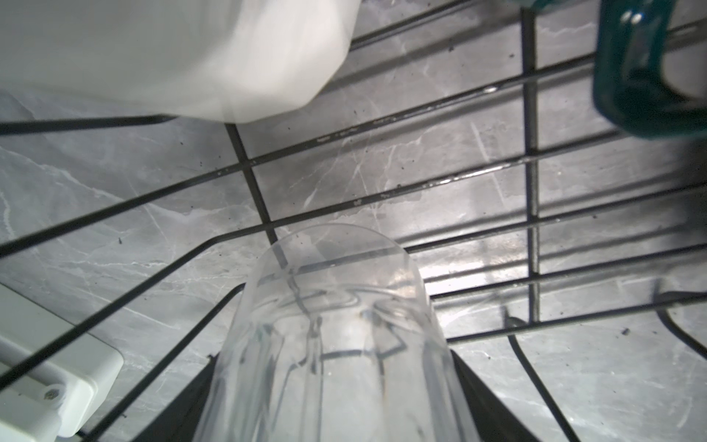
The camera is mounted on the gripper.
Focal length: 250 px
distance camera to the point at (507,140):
4.3 inches
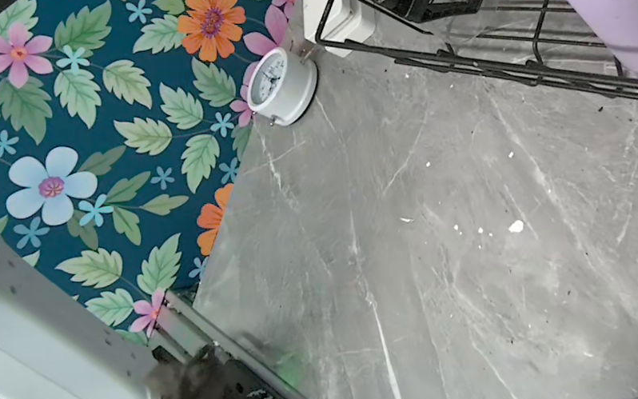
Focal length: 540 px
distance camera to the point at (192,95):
33.4 inches
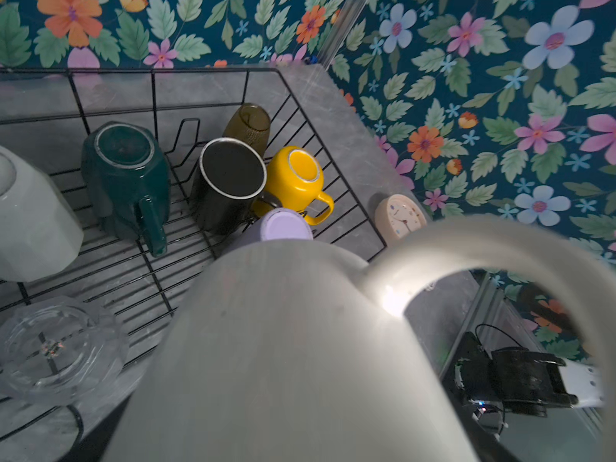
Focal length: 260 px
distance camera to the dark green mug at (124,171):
8.8 inches
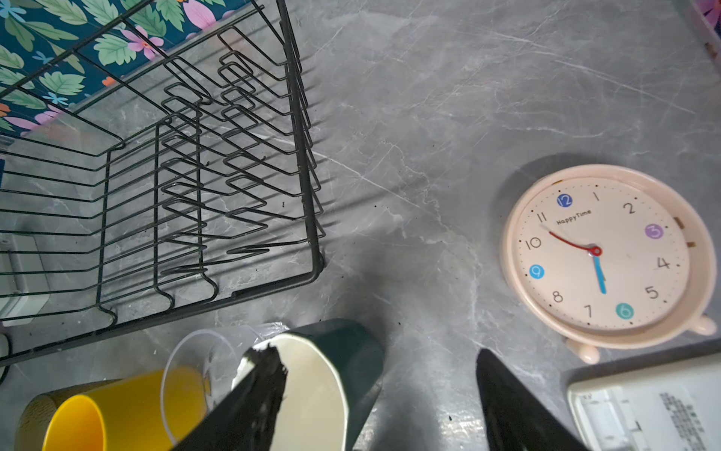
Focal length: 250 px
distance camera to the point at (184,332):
12.6 inches
